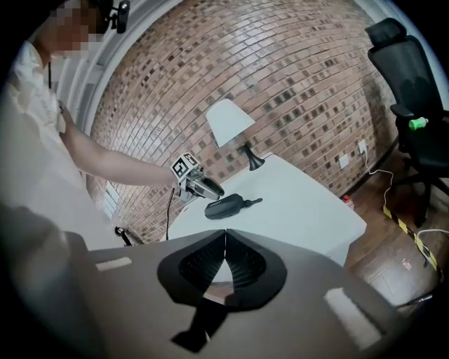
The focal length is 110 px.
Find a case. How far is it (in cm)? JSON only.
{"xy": [226, 207], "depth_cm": 31.3}
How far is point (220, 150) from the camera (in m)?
0.670
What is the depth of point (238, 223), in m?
0.283
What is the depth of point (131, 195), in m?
1.006
